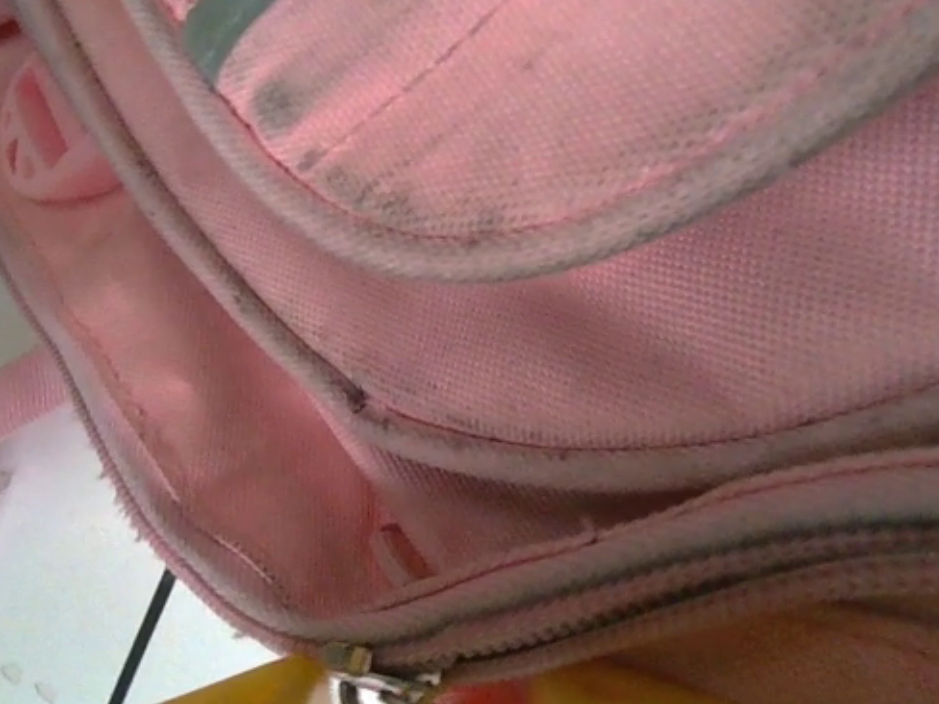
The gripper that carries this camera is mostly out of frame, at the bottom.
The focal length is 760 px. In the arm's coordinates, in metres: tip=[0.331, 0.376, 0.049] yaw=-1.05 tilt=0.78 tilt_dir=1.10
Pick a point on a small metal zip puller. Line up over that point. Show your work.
Small metal zip puller: pixel (406, 701)
Spot straight below the gripper: (426, 692)
Error right in the image ≈ 0.003 m
Error up in the image ≈ 0.001 m
Image right, in the arm's axes = (cos(yaw), sin(yaw)) = (cos(-1.05), sin(-1.05)) = (0.498, -0.867)
Image up, in the arm's axes = (-sin(yaw), cos(yaw)) = (0.867, 0.498)
Move = error right × image right + error up × image up = 0.003 × (0.498, -0.867) + 0.001 × (0.867, 0.498) = (0.002, -0.002) m
Target = tip + move = (0.331, 0.376) + (0.002, -0.002) = (0.333, 0.374) m
Distance to move = √(0.002² + (-0.002)²) = 0.003 m
Lined up before the move (within 0.02 m)? 0.003 < 0.02, so yes
